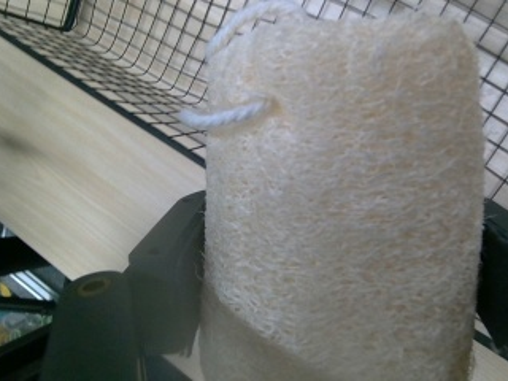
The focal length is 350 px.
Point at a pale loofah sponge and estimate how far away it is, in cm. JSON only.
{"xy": [345, 173], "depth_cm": 6.1}
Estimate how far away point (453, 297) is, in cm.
6.8
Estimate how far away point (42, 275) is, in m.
1.40
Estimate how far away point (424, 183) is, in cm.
6.2
